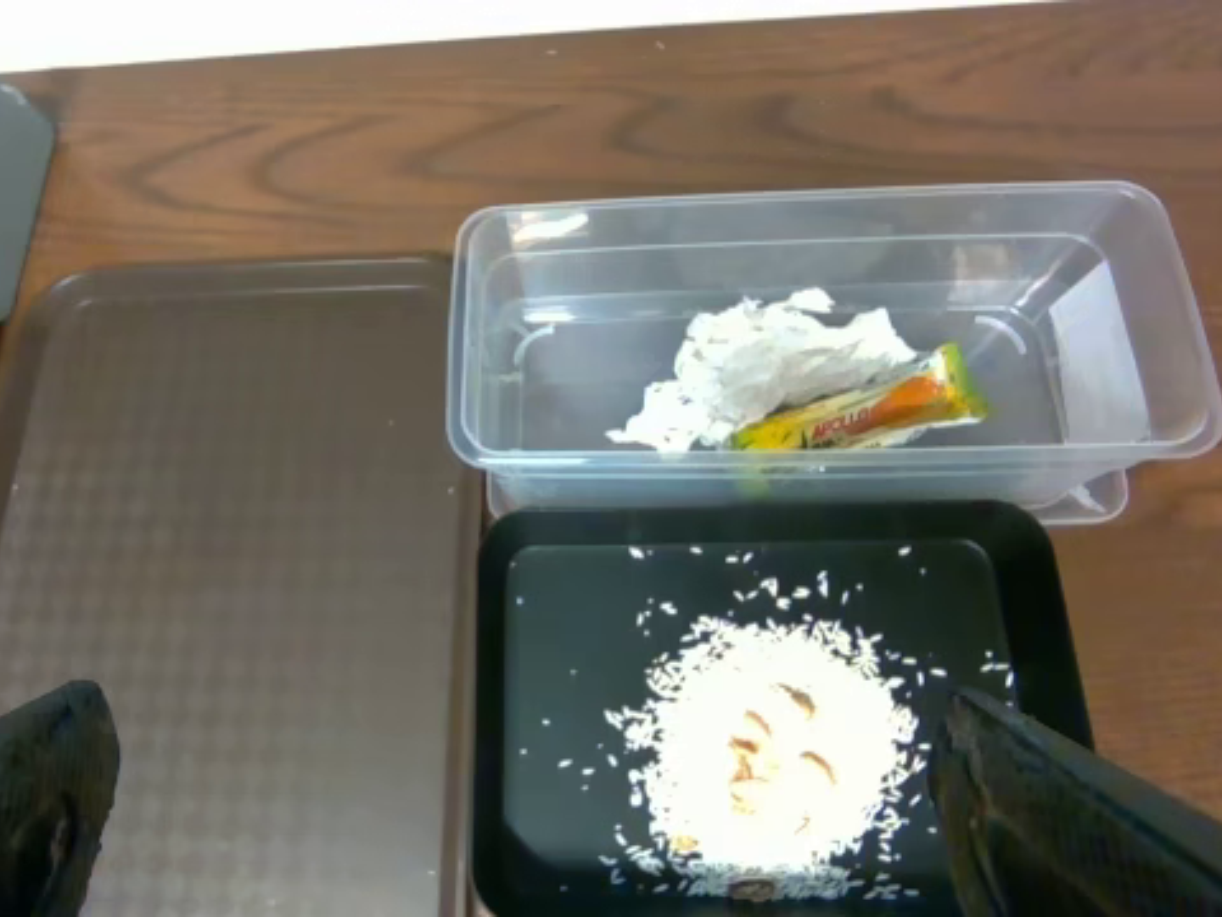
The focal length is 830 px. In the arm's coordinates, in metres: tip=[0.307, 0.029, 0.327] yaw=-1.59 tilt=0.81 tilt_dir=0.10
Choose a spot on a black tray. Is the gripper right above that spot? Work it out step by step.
Black tray: at (963, 597)
Spot straight below the gripper: (597, 774)
Error right in the picture ≈ 0.183 m
Error up in the picture ≈ 0.083 m
Picture right, in the arm's axes = (cos(yaw), sin(yaw)) = (cos(-1.59), sin(-1.59)) = (-0.019, -1.000)
Picture up, in the arm's axes = (-sin(yaw), cos(yaw)) = (1.000, -0.019)
Move = error right × picture right + error up × picture up = 0.183 × (-0.019, -1.000) + 0.083 × (1.000, -0.019) = (0.080, -0.185) m
New position = tip + move = (0.307, 0.029) + (0.080, -0.185) = (0.387, -0.156) m
Length of the move = √(0.080² + (-0.185)²) = 0.202 m
Lined up (within 0.02 m)? 0.202 ≥ 0.02, so no
